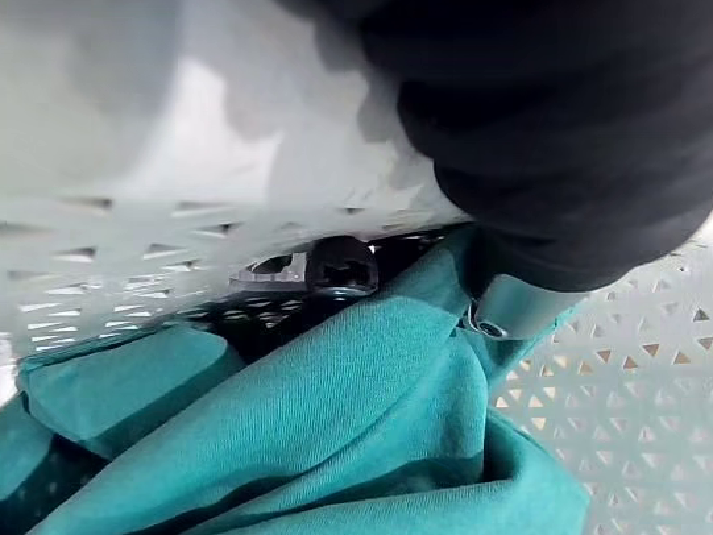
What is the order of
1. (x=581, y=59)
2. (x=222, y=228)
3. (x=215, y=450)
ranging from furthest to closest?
(x=215, y=450) → (x=222, y=228) → (x=581, y=59)

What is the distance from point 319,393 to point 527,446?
0.208 ft

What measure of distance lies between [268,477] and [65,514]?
0.05 m

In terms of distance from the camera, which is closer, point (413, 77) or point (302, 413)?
point (413, 77)

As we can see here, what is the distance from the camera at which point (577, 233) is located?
0.217 ft

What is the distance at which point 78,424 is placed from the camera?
0.419 feet

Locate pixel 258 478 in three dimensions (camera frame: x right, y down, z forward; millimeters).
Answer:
(-22, 48, 91)

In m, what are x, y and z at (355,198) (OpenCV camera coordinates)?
(0.000, -0.013, 0.073)

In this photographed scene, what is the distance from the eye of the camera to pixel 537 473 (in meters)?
0.11

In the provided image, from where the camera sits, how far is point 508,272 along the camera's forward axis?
83 mm

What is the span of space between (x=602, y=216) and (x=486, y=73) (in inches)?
1.22

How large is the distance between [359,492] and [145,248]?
0.236ft

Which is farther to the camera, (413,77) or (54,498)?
(54,498)

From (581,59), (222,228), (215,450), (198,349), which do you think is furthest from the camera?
(198,349)

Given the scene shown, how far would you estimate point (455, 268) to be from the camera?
9.7 cm

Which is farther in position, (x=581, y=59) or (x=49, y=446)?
(x=49, y=446)

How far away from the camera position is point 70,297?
0.08m

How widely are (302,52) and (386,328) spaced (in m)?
0.06

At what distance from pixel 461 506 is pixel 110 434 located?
0.350ft

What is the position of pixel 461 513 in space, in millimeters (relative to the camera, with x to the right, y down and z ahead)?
(24, 56, 93)

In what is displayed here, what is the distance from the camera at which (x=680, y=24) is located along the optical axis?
39 millimetres

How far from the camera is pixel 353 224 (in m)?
0.08

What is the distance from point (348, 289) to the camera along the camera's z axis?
91 millimetres
